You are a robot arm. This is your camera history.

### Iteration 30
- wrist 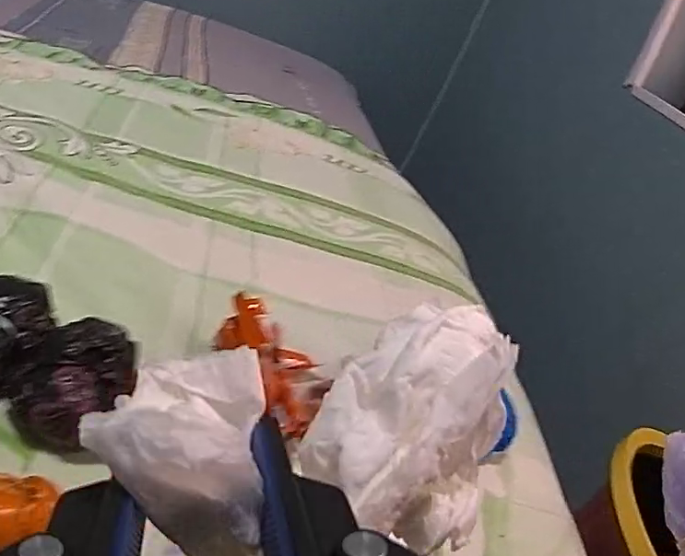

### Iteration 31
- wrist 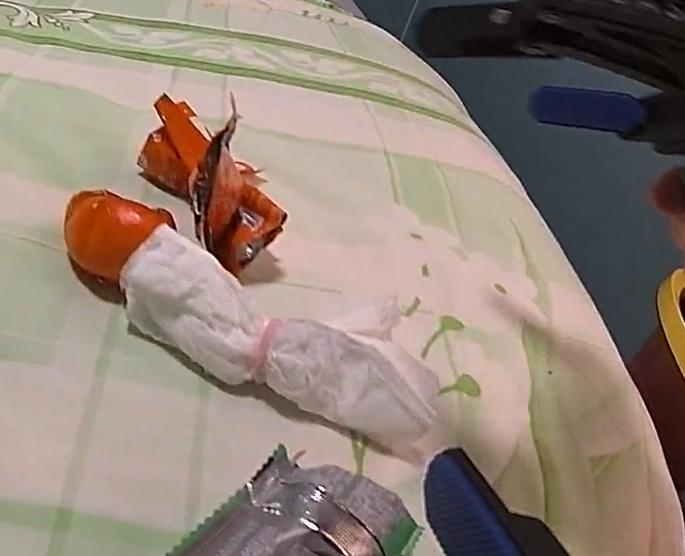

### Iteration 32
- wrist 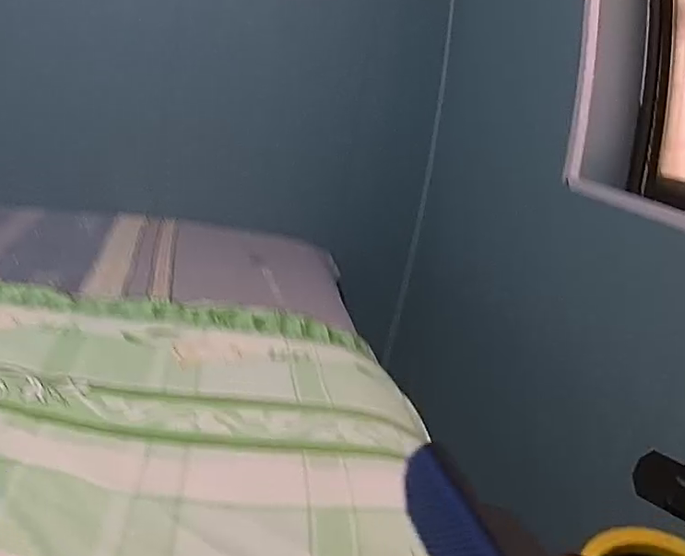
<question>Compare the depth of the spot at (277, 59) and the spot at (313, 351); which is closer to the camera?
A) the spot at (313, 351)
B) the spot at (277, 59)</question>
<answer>A)</answer>
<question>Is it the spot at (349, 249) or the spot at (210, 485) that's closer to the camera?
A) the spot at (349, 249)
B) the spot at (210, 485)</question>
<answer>B)</answer>
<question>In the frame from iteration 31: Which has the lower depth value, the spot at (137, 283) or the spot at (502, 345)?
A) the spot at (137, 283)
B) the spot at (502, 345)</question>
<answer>A)</answer>
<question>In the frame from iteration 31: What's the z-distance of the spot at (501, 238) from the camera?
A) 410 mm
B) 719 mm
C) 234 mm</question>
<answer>A)</answer>
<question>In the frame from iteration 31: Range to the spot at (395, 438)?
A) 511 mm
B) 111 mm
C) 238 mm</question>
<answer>C)</answer>
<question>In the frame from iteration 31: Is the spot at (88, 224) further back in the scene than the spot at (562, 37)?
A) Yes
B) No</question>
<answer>A)</answer>
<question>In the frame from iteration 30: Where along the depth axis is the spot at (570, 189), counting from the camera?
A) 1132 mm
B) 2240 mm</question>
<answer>A)</answer>
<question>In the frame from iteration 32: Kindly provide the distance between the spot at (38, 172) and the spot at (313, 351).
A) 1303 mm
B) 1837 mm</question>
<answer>A)</answer>
